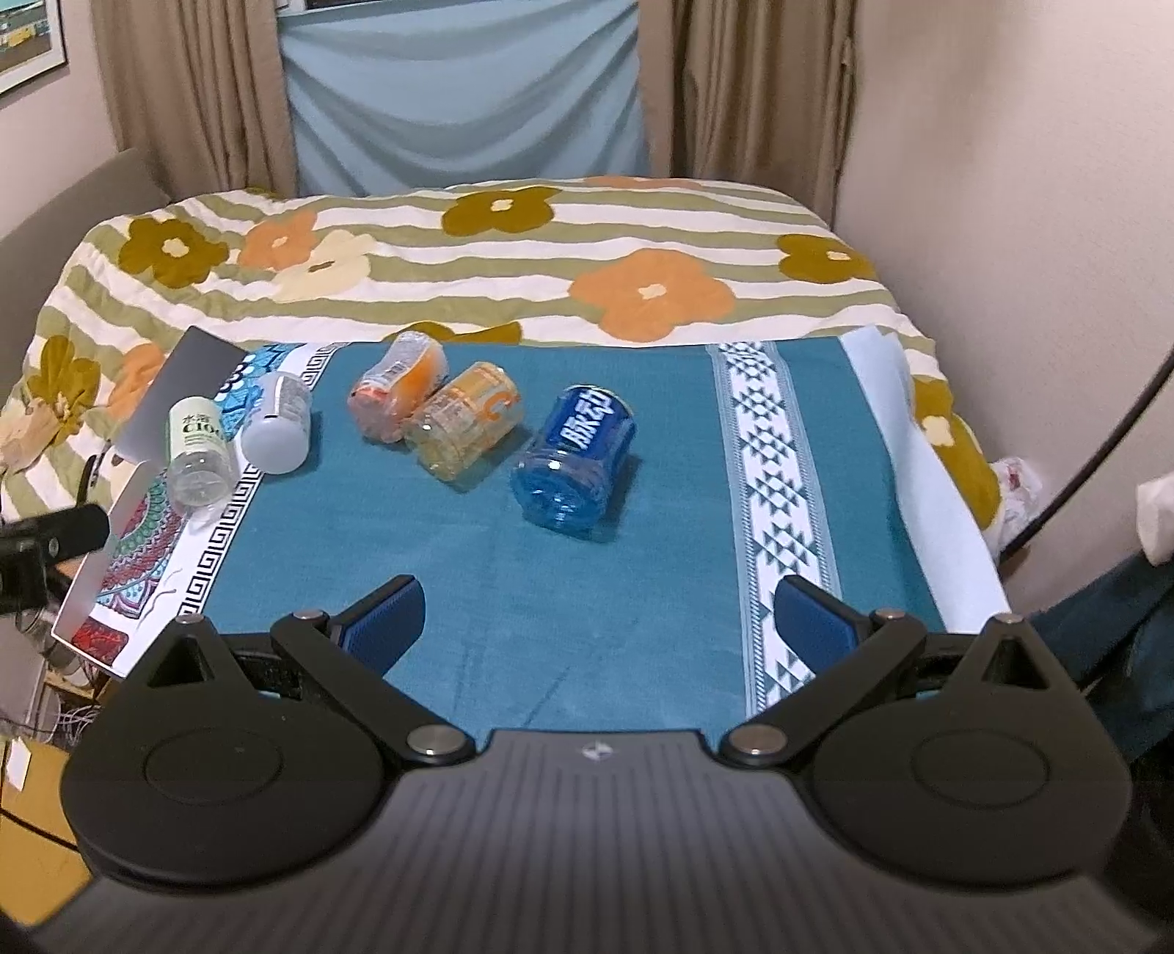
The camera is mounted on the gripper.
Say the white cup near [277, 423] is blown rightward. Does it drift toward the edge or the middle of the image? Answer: The middle
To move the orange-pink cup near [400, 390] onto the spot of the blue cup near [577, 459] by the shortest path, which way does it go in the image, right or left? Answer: Right
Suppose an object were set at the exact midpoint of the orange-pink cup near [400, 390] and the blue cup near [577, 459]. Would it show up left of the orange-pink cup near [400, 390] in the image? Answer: No
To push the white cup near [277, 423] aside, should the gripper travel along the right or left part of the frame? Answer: Left
